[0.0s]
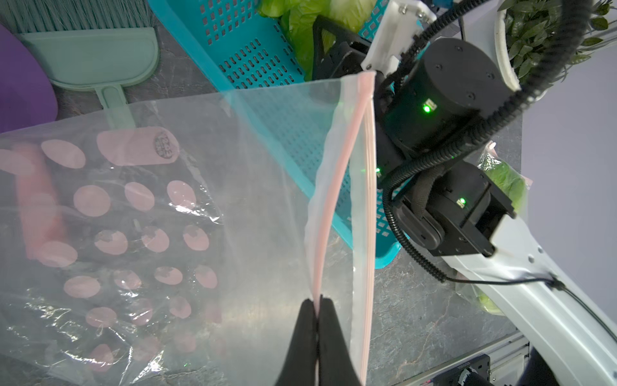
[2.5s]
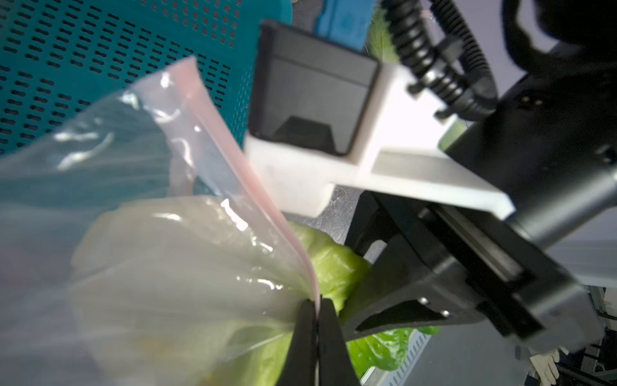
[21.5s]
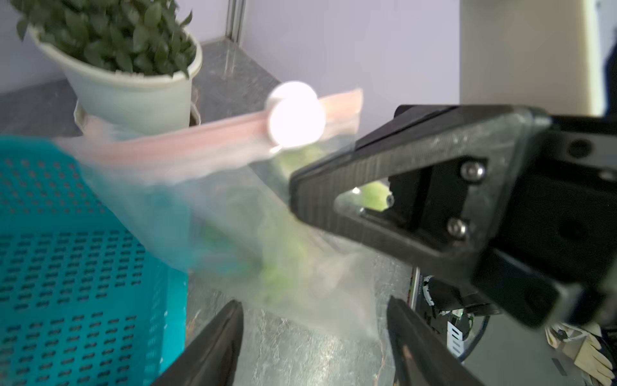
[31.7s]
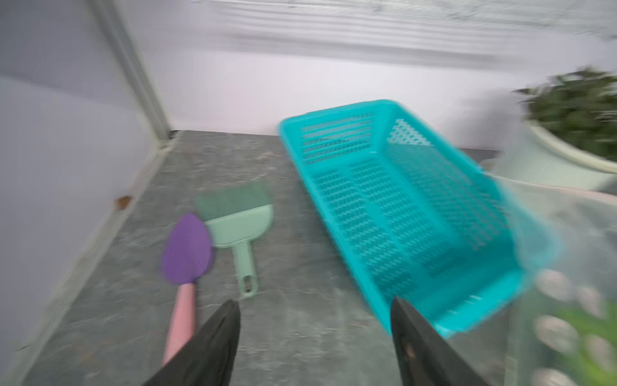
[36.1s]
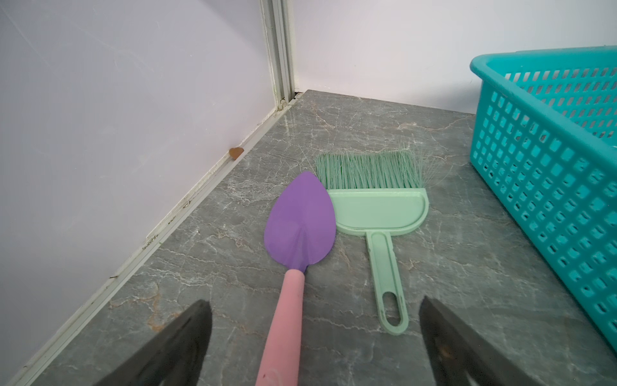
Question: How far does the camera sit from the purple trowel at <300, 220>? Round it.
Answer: 23 cm

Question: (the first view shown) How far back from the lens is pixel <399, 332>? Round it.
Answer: 42 cm

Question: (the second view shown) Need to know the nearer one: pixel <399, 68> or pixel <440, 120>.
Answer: pixel <399, 68>

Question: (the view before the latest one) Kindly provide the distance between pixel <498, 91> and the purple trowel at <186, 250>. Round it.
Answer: 69 cm

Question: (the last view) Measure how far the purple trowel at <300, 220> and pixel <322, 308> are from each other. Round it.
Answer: 8 cm

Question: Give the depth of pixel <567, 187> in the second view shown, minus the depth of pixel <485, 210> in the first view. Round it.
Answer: -13 cm

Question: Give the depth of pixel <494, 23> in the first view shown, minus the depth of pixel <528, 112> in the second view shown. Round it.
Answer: 24 cm

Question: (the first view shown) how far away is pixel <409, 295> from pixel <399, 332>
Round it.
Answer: 7 cm

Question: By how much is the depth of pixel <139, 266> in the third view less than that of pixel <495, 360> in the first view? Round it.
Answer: 28 cm

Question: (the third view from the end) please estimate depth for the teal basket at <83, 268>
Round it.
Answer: 25 cm

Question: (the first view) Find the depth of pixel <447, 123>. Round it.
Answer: 14 cm

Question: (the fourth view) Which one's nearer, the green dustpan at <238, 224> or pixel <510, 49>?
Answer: the green dustpan at <238, 224>

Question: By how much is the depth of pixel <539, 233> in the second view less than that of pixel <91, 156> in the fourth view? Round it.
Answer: 31 cm

